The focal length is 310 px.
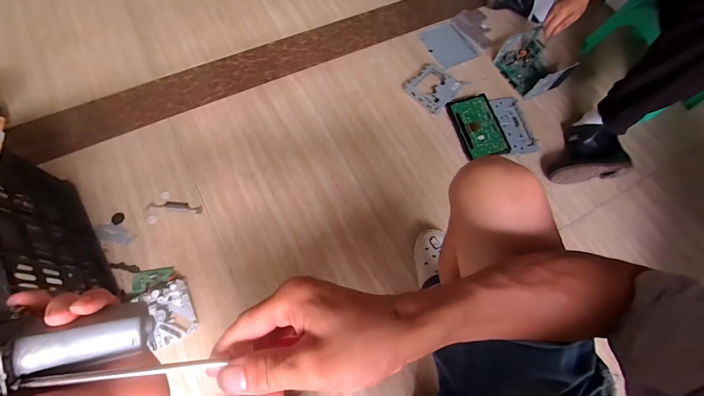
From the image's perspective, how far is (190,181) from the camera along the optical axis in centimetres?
81.6

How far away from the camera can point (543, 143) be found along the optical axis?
952 millimetres

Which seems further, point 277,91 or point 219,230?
point 277,91

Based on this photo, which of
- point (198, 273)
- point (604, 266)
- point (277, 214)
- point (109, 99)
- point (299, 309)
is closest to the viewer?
point (299, 309)

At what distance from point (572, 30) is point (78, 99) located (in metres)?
1.630

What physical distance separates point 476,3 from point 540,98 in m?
0.395

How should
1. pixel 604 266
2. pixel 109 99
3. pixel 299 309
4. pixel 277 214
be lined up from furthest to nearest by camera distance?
pixel 109 99, pixel 277 214, pixel 604 266, pixel 299 309

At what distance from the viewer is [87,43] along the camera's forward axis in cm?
94.0

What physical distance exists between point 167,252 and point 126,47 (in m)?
0.672

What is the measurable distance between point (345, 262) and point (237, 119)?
52.1 centimetres

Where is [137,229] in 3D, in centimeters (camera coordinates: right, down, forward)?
(-52.8, 7.9, 75.6)

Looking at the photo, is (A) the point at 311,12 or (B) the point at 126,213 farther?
(A) the point at 311,12

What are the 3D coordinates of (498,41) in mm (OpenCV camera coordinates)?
(494, -525, 1031)

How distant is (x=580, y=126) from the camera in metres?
0.873

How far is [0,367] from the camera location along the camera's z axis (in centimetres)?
16.9

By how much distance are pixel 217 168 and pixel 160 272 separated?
0.297m

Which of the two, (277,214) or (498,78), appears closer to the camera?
(277,214)

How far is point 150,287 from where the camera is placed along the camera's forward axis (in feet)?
2.257

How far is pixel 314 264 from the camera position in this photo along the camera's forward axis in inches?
30.16

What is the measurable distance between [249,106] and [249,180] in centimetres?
23.8

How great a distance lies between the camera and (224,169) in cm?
84.3

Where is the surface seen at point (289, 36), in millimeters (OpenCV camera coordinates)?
(-208, -535, 1018)

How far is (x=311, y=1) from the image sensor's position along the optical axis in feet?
3.518
